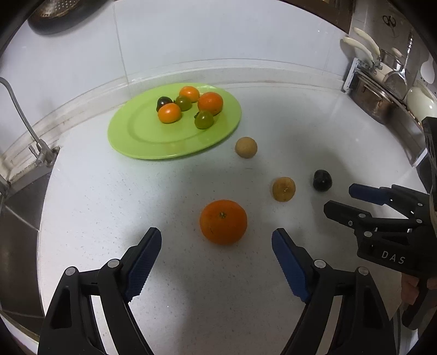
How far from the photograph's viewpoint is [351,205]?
0.174m

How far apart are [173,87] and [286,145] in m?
0.249

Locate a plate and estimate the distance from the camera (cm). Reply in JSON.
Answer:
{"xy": [142, 142], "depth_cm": 21.2}

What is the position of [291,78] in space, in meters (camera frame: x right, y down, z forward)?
(0.213, -0.304, 0.371)

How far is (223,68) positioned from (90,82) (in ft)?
0.974

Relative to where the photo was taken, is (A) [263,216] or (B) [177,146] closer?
(A) [263,216]

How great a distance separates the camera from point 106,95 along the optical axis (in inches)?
10.33

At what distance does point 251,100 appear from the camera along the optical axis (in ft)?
0.988

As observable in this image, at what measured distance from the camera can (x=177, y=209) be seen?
0.169 metres

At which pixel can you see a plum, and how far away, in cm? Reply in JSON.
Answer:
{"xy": [322, 180], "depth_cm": 17.1}

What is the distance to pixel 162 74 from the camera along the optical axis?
0.939ft

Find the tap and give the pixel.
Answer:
[24,123]

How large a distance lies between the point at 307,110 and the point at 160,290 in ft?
1.298

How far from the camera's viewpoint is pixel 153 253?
97mm

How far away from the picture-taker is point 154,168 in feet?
0.651

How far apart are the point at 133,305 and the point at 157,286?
0.108ft

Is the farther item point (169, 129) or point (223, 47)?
point (223, 47)

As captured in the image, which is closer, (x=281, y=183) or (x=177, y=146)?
(x=281, y=183)

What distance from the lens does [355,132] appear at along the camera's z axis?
278 millimetres

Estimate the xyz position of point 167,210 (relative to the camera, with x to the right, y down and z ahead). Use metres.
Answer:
(-0.051, 0.026, 0.168)
